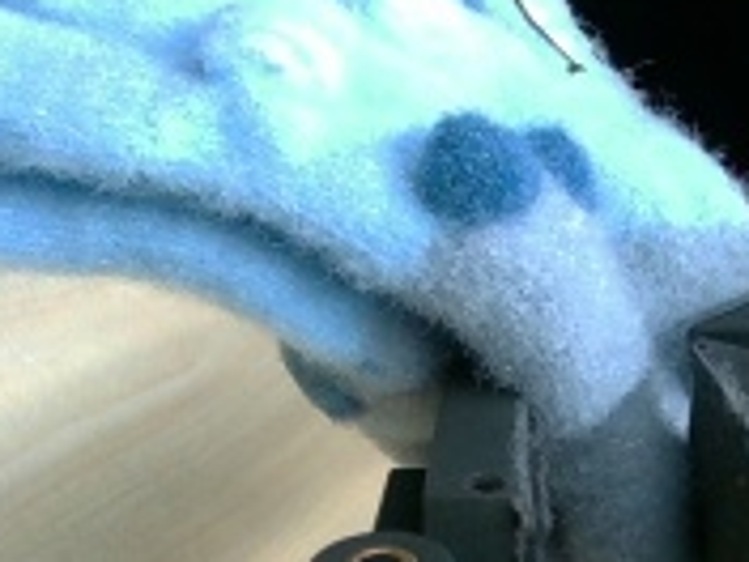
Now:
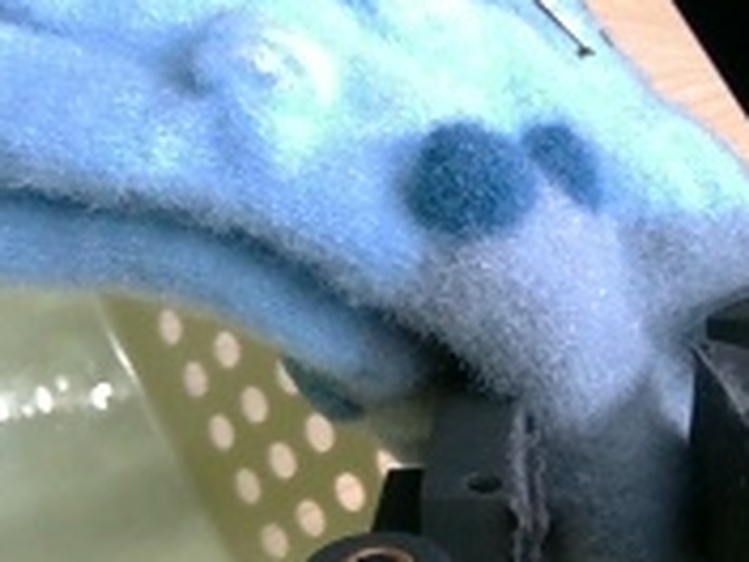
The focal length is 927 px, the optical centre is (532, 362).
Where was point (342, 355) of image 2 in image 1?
moved
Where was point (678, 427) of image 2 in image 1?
moved
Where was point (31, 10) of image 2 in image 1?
moved
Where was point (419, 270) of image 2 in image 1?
moved
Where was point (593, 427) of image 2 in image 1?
moved
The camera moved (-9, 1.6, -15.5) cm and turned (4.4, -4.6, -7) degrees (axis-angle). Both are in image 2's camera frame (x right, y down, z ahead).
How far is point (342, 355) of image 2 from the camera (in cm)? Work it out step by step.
Same point in image 1: it moved, so can't triangulate
Estimated depth ≈ 9.2 cm
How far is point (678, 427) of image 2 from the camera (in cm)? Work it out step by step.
Same point in image 1: it moved, so can't triangulate
Estimated depth ≈ 10.0 cm
